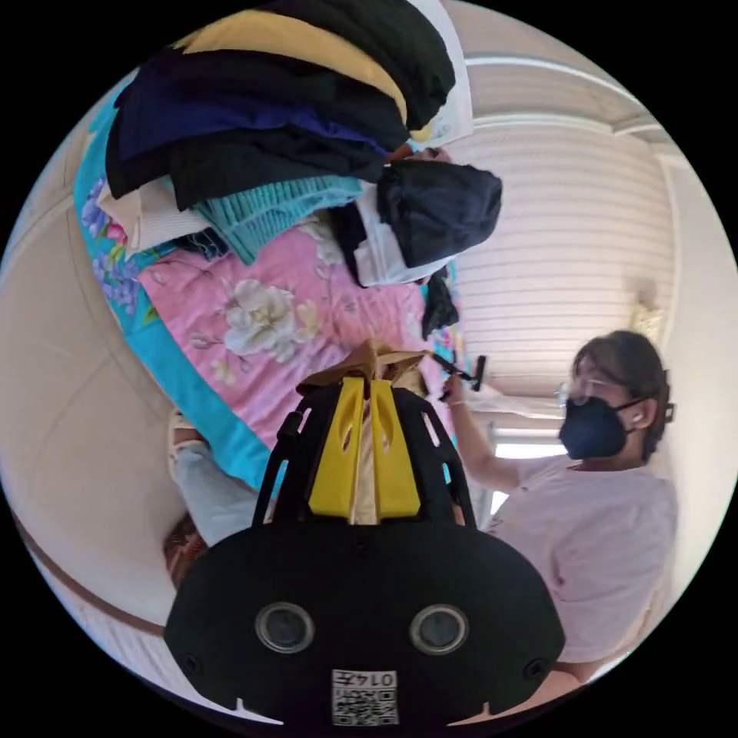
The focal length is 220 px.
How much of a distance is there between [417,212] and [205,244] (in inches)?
14.27

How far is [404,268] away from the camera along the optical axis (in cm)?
40.5

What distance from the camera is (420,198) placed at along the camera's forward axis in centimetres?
32.1

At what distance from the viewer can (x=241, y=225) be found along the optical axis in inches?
6.98

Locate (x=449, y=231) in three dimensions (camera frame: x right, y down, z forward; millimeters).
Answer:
(166, -310, 381)

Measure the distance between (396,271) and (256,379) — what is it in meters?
0.333

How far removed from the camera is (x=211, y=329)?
0.249 m

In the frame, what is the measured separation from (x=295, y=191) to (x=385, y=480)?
0.294 metres

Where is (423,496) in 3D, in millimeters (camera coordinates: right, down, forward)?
(17, 39, 64)

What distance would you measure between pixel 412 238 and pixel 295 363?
0.323m

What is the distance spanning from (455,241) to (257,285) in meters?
0.407

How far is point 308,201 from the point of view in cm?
22.5

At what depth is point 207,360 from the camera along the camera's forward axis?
0.817ft

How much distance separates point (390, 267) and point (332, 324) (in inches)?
6.62

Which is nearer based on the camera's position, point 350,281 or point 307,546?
point 307,546

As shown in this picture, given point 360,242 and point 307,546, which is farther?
point 360,242

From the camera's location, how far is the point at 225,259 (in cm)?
25.0

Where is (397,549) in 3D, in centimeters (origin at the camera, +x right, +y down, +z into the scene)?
(0.7, 4.4, 4.5)

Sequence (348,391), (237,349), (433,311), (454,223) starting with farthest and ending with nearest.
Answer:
(433,311)
(454,223)
(237,349)
(348,391)

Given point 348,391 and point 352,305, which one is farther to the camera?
point 352,305

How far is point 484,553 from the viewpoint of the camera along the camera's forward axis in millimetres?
42

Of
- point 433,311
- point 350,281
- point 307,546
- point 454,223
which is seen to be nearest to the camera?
point 307,546

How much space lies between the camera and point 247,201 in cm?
16.1
